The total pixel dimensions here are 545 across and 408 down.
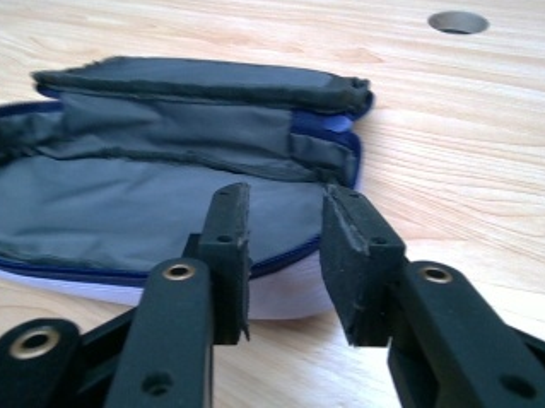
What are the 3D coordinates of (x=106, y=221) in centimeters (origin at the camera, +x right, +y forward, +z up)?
(-8.8, 19.4, -0.9)

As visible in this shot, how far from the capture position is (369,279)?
7.7cm

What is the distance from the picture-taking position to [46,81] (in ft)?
0.730

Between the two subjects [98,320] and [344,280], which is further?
[98,320]

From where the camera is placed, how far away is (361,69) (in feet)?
0.970

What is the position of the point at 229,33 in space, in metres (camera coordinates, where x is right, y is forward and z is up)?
(-0.041, 0.352, 0.163)

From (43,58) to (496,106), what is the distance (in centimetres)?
38.3

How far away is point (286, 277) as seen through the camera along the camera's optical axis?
13.1cm

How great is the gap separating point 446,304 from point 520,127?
8.82 inches

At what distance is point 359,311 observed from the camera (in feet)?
0.262

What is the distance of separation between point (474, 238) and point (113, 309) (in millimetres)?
175

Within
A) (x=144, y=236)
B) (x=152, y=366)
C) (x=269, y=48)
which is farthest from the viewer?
(x=269, y=48)

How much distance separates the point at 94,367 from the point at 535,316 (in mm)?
169

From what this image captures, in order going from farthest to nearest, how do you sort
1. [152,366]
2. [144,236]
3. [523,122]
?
[523,122] > [144,236] > [152,366]

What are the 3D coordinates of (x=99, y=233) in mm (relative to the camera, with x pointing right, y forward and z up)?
(-90, 188, -15)

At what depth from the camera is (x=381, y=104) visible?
262 mm

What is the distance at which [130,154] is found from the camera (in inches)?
8.97

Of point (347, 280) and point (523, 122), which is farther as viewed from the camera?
point (523, 122)

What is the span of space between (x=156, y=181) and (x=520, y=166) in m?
0.208

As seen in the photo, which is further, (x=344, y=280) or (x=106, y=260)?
(x=106, y=260)

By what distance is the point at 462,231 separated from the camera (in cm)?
18.7

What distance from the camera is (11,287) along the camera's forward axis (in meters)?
0.177

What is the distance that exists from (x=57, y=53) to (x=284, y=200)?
0.973 ft
